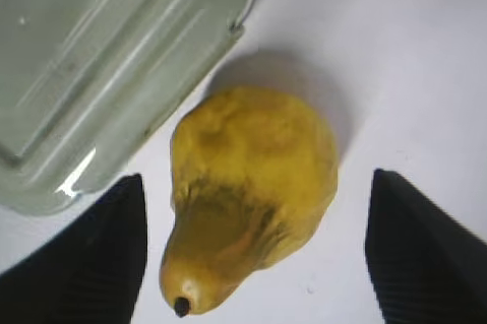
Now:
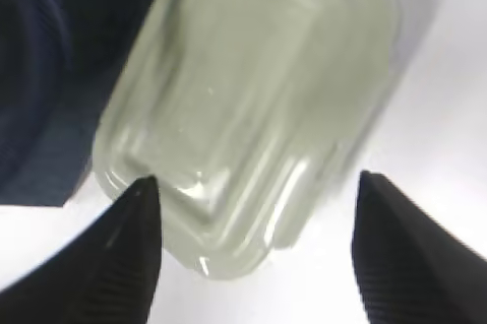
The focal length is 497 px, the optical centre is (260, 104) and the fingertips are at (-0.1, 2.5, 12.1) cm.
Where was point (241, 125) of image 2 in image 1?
[62, 69]
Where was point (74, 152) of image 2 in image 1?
out of view
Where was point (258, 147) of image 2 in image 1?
[82, 99]
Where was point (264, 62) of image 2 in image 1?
[98, 4]
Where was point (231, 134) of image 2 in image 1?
[48, 77]
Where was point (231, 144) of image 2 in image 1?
[48, 89]
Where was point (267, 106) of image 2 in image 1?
[96, 56]
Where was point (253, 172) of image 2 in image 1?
[75, 122]
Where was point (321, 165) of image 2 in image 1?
[151, 122]
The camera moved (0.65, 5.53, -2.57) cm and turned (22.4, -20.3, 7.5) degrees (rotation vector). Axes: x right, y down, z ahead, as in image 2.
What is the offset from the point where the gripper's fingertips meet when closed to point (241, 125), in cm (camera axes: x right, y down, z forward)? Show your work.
Same point in image 1: (62, 69)
Lens distortion: small
Without the rotation = (62, 69) rotated by (-22.4, 20.3, -7.5) degrees = (254, 281)
Parallax in y = 281 − 125 = 156 px
Pixels from centre = 281 − 104 = 177 px
Depth = (focal length × move down − pixels from centre × move ahead) / parallax = (497 × 5.53 − 177 × (-2.57)) / 156 = (2748.41 − (-454.89)) / 156 = 3203.3 / 156 = 20.5 cm
Right of the camera = (x − centre x) × depth / focal length = (241 − 260) × 20.5 / 497 = -0.8 cm
Down from the camera = (y − centre y) × depth / focal length = (125 − 104) × 20.5 / 497 = 0.9 cm
From the fingertips = (right, down, depth) − fingertips = (-0.8, 0.9, 20.5) − (-0.1, 2.5, 12.1) = (-0.7, -1.6, 8.4) cm
If I closed now, would that point be between the fingertips? no
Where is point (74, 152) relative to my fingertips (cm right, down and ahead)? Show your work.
Same point in image 1: out of view, so can't triangulate
Estimated depth ≈ 27.4 cm
Right of the camera = (x − centre x) × depth / focal length = (74 − 260) × 27.4 / 497 = -10.3 cm
Down from the camera = (y − centre y) × depth / focal length = (152 − 104) × 27.4 / 497 = 2.6 cm
From the fingertips = (right, down, depth) − fingertips = (-10.3, 2.6, 27.4) − (-0.1, 2.5, 12.1) = (-10.2, 0.1, 15.3) cm
If I closed now, would that point be between the fingertips? no
